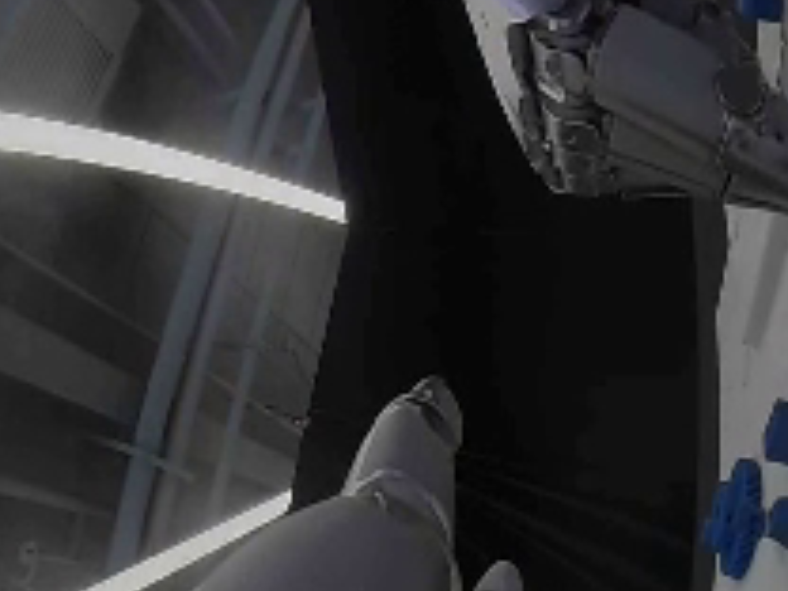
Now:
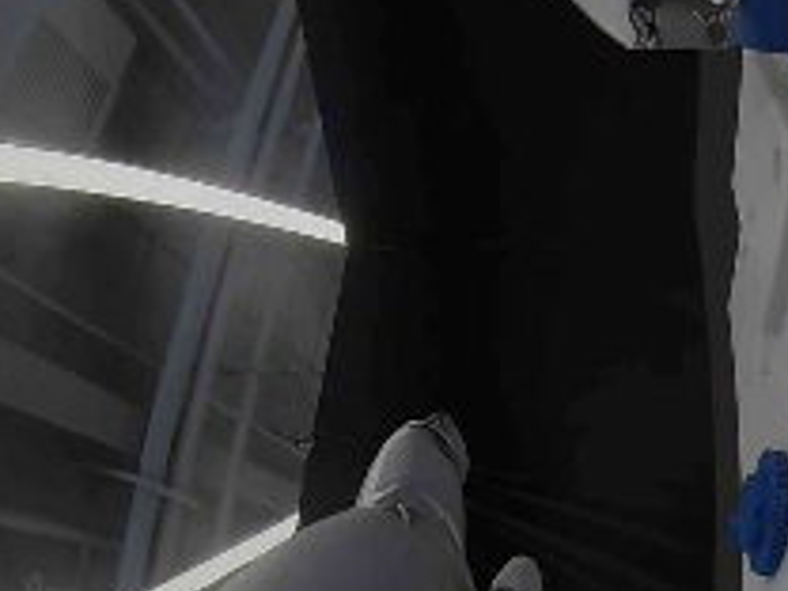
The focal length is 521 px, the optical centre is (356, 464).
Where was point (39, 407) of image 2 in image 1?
[36, 375]
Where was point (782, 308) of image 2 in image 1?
[761, 324]
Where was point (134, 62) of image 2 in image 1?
[138, 32]
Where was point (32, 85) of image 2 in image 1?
[35, 53]
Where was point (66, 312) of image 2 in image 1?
[65, 281]
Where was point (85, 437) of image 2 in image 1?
[81, 406]
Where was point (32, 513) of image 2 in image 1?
[27, 481]
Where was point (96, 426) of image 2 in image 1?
[93, 395]
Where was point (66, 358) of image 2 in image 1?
[64, 327]
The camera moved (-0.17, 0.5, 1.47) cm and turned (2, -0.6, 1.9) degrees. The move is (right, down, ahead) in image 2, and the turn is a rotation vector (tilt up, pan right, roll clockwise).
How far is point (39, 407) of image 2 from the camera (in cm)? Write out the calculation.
Same point in image 1: (36, 375)
Lens distortion: too large to triangulate
Estimated depth: about 195.9 cm
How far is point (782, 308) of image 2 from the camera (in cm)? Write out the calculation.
Same point in image 1: (761, 324)
Lens distortion: too large to triangulate
Estimated depth: about 20.6 cm
